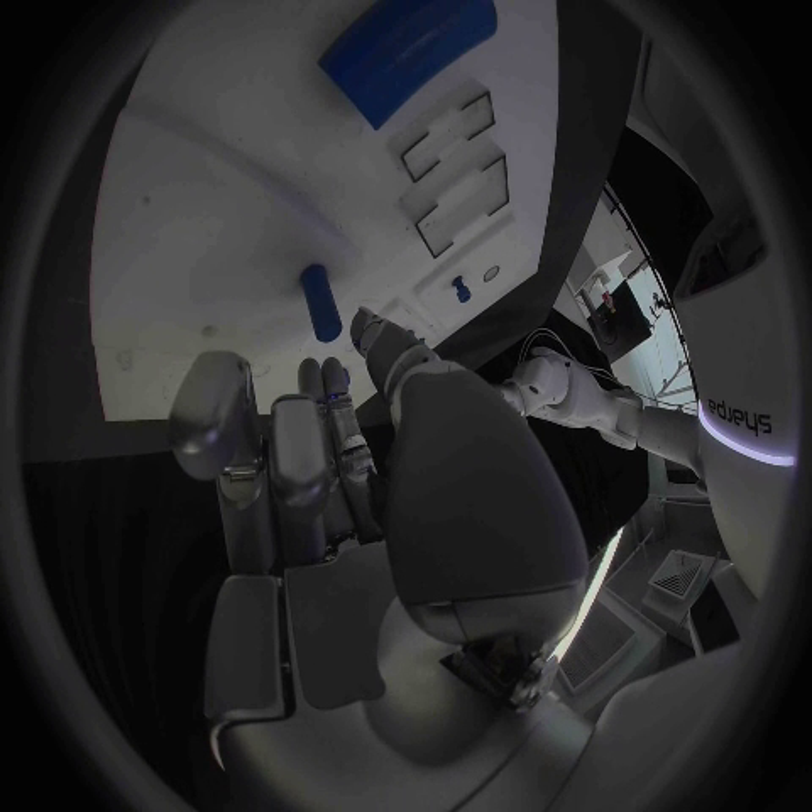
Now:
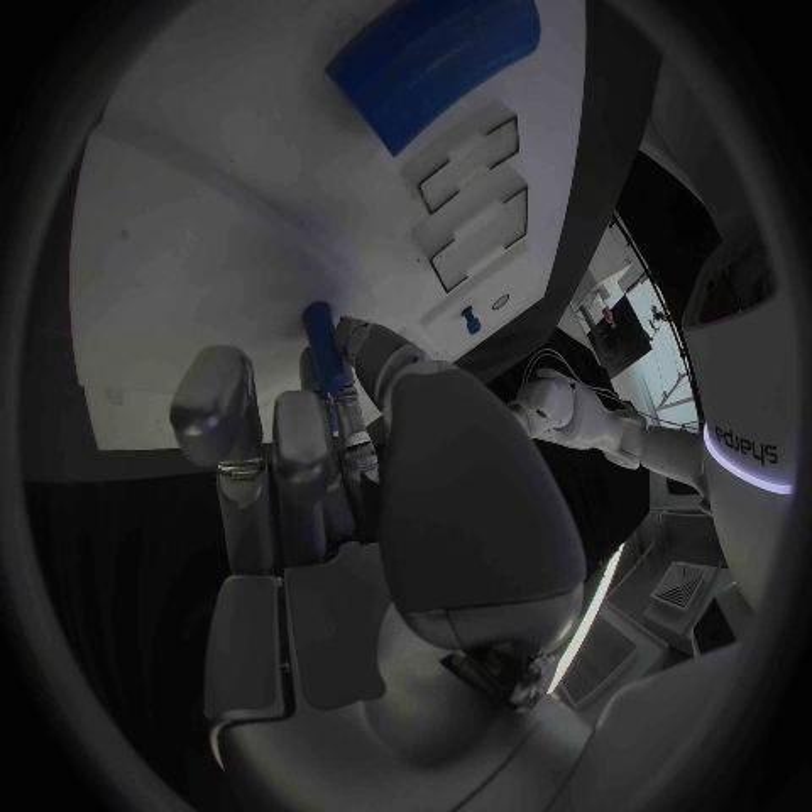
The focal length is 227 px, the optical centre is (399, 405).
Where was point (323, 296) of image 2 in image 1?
[319, 260]
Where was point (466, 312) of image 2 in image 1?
[456, 281]
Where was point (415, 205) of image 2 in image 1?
[400, 176]
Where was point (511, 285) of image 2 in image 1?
[501, 256]
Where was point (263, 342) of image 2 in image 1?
[264, 306]
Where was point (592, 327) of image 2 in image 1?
[592, 312]
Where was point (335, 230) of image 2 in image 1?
[329, 199]
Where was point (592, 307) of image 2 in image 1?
[592, 291]
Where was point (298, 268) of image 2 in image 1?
[297, 233]
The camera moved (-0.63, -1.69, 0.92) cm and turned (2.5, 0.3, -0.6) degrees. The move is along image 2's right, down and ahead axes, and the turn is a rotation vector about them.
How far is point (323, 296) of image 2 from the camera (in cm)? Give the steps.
Same point in image 1: (319, 260)
Lens distortion: too large to triangulate
Estimated depth: about 11.6 cm
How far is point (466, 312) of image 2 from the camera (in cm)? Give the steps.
Same point in image 1: (456, 281)
Lens distortion: too large to triangulate
Estimated depth: about 20.2 cm
